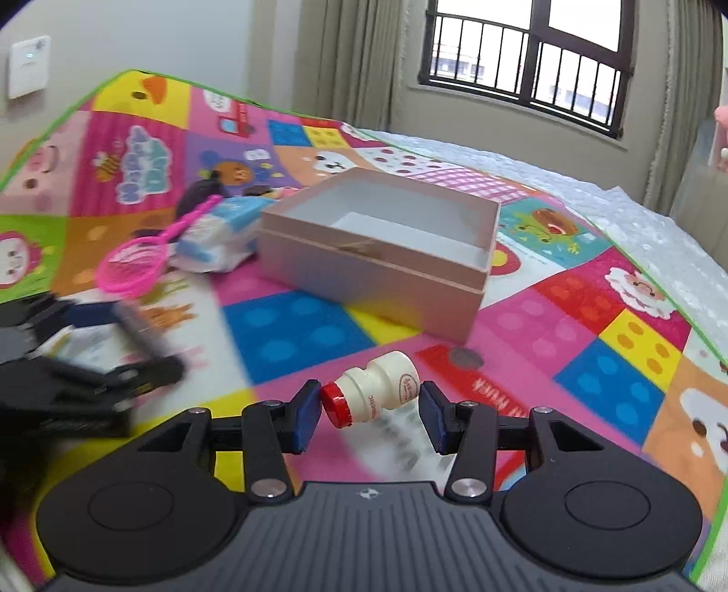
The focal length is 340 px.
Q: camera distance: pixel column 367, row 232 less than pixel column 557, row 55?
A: yes
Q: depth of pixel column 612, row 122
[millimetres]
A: 1409
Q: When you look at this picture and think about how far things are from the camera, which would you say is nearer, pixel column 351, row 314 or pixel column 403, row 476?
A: pixel column 403, row 476
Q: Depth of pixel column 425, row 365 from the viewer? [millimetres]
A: 232
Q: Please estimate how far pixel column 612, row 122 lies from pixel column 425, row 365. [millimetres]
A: 2173
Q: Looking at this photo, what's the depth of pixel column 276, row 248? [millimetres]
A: 277
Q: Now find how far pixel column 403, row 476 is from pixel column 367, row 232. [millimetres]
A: 292
